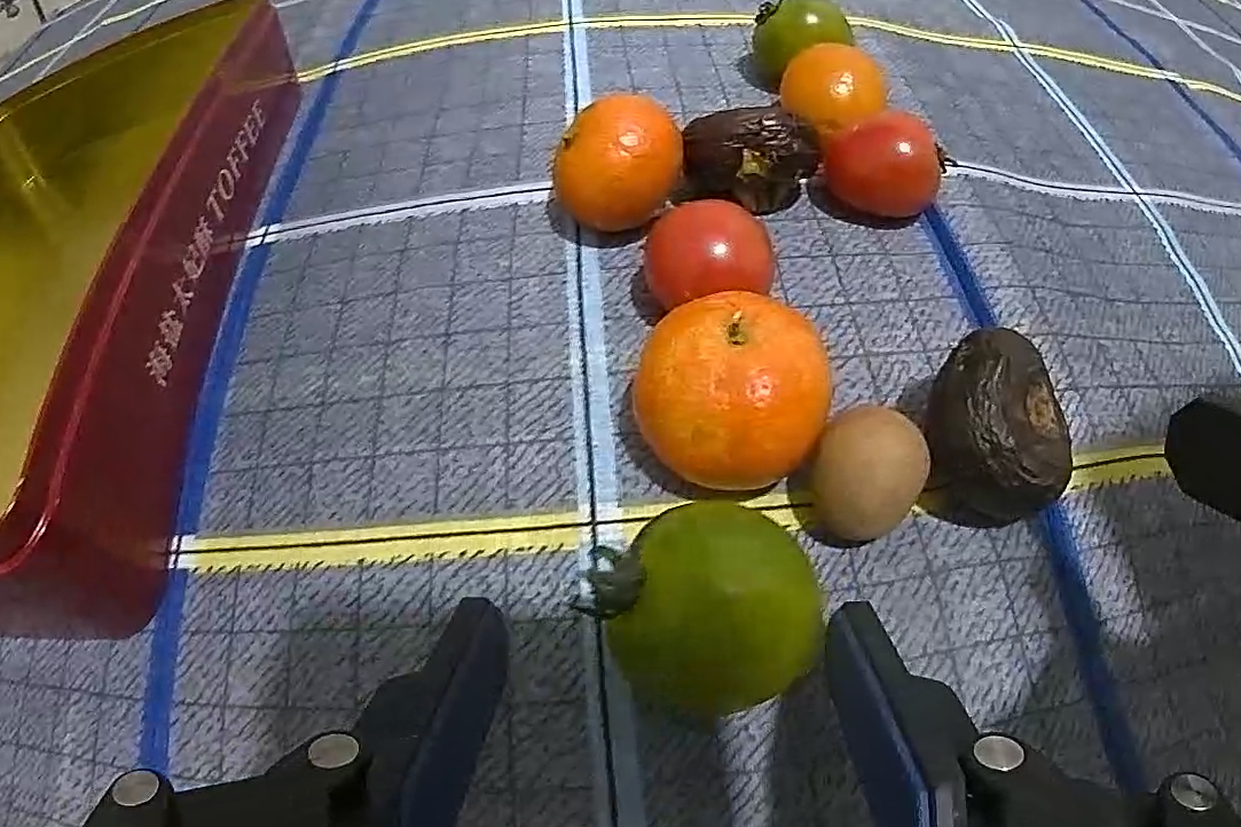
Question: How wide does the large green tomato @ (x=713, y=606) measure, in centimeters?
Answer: 3.5 cm wide.

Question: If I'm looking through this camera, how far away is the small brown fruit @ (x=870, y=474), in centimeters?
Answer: It's 12.9 cm away.

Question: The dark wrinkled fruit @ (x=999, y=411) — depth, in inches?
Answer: The dark wrinkled fruit @ (x=999, y=411) sits about 5.0 in away.

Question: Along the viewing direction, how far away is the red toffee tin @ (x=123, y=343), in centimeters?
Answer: About 12.6 cm.

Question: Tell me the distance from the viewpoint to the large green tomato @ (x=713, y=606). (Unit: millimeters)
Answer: Its depth is about 104 mm.

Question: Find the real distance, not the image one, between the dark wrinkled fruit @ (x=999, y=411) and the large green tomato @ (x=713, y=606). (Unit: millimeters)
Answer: Somewhere around 71 mm.

